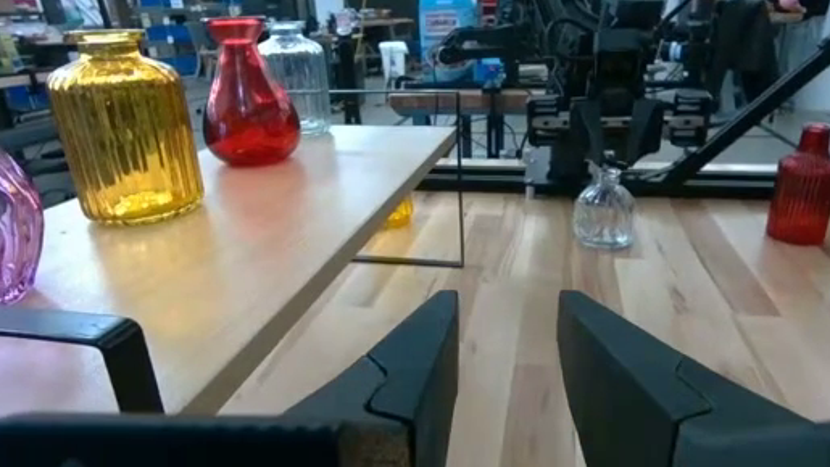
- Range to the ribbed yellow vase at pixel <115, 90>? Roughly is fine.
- 25 cm from the camera.
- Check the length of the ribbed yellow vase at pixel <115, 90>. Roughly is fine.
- 10 cm, roughly.
